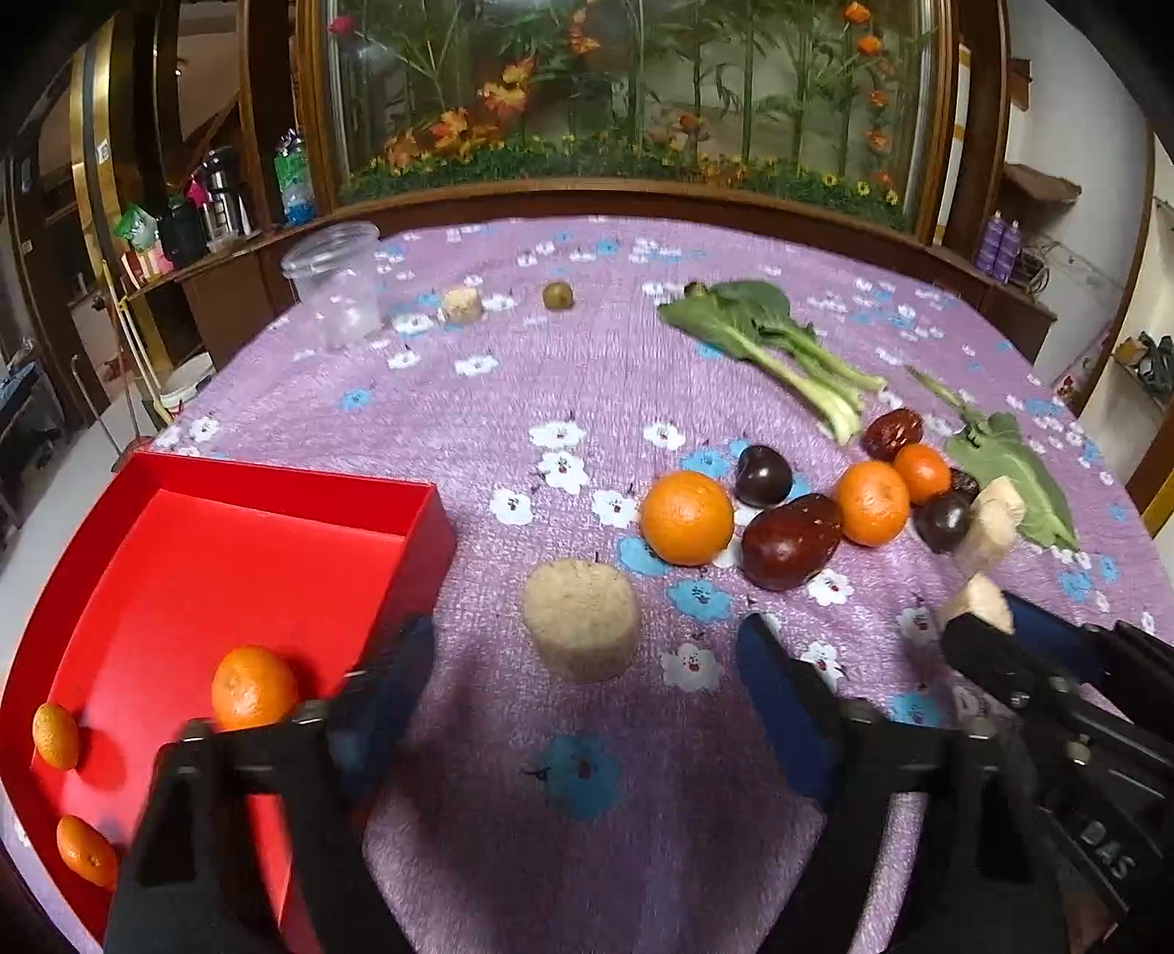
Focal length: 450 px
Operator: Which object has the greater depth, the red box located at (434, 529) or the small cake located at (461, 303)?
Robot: The small cake, by depth.
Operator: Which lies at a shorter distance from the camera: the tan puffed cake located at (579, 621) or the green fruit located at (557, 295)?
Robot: It's the tan puffed cake.
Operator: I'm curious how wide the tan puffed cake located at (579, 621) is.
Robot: Approximately 3.4 cm.
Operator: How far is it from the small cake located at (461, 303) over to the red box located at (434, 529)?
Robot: Best guess: 21.9 cm.
